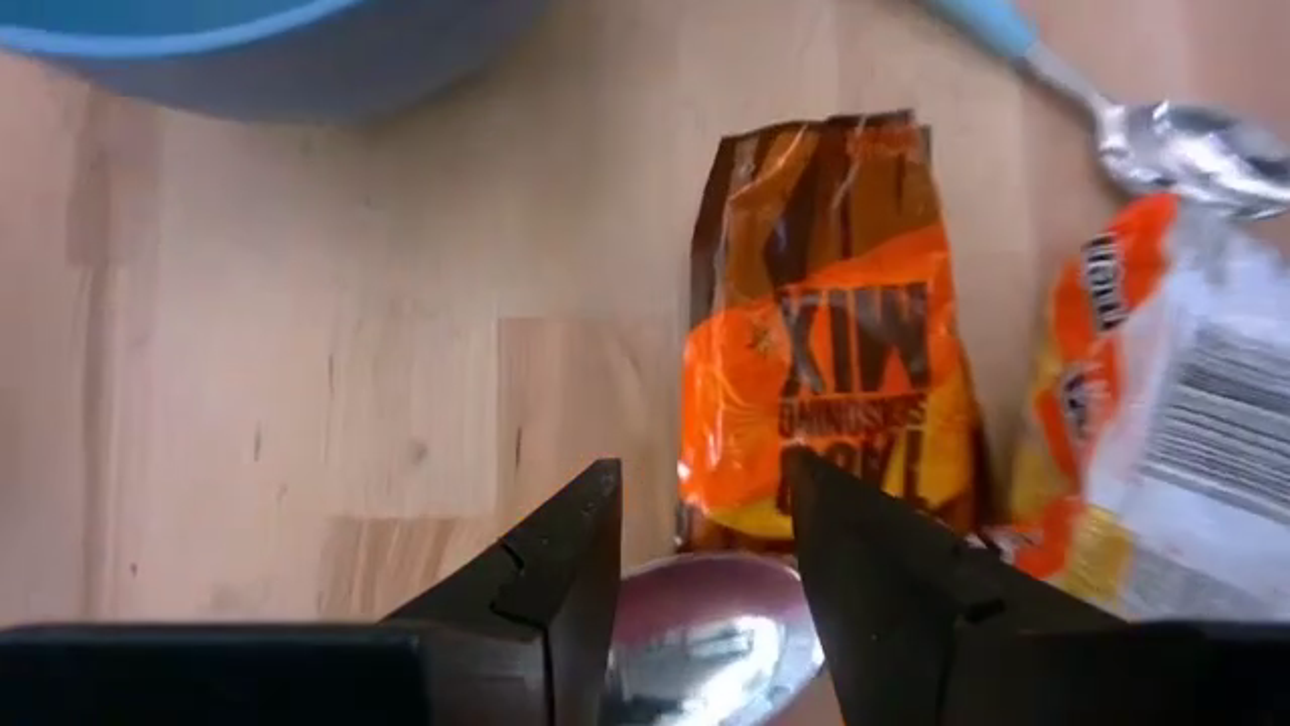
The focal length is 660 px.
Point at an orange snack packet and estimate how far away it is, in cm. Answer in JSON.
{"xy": [827, 343], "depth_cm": 13.6}
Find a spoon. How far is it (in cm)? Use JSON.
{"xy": [706, 630], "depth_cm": 13.3}
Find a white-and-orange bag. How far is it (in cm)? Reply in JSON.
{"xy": [1170, 444], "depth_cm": 10.3}
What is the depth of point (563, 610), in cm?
6.3
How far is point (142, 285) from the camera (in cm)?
16.2
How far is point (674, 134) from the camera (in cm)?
16.4
